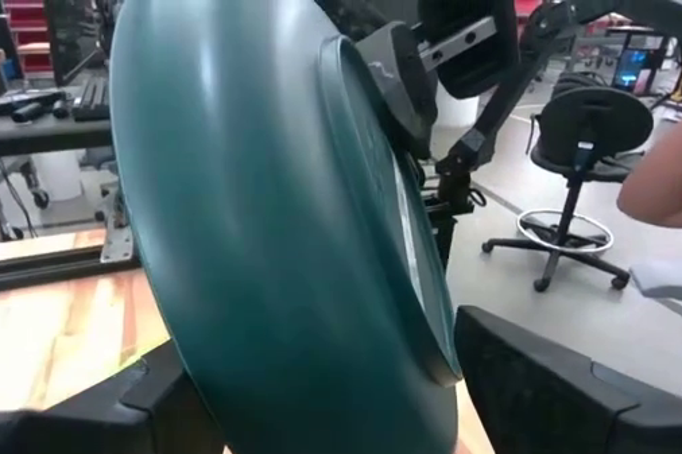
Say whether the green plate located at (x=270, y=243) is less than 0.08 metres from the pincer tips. yes
